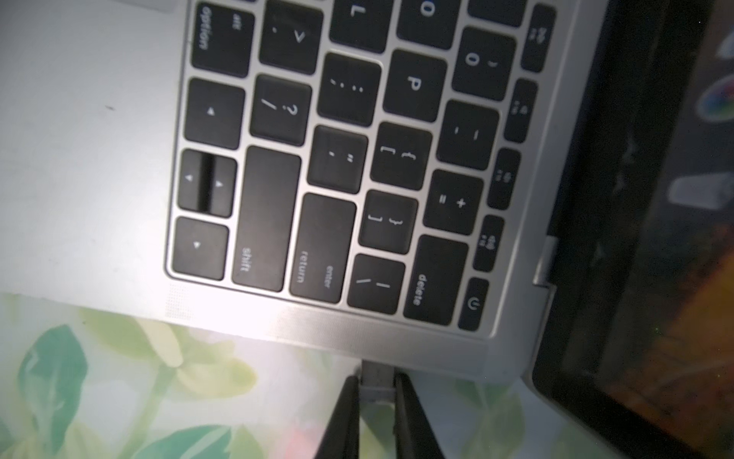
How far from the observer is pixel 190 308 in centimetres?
7.9

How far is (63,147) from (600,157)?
15.1 cm

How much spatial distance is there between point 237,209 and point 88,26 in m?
0.059

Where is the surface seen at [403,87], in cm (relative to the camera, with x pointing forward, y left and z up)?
(7.4, -1.0, 4.0)

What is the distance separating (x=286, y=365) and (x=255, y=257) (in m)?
0.040

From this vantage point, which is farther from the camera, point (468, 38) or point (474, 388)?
point (474, 388)

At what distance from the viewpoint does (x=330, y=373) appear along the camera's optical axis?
0.307 feet

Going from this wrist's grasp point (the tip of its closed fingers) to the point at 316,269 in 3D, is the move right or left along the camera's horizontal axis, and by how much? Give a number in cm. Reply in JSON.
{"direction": "left", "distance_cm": 1.8}

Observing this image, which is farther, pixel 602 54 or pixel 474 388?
pixel 474 388

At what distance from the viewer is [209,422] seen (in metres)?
0.095

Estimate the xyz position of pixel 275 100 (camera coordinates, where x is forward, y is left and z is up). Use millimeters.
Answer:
(73, 27, 36)

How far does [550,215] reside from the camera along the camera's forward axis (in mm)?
82

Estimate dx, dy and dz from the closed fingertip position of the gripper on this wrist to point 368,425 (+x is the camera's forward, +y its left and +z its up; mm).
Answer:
(1, 1, -14)

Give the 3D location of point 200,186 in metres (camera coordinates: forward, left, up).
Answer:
(0.074, 0.049, 0.014)

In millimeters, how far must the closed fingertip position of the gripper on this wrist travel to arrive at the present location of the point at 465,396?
35

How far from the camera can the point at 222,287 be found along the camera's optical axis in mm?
78

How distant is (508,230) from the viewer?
82 mm

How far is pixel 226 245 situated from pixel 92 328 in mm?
62

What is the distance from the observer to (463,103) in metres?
0.076

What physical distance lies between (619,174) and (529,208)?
2.2 centimetres

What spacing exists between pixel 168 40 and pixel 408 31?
66mm

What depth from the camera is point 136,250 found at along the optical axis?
7.7cm

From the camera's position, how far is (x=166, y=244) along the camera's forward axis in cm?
7.6
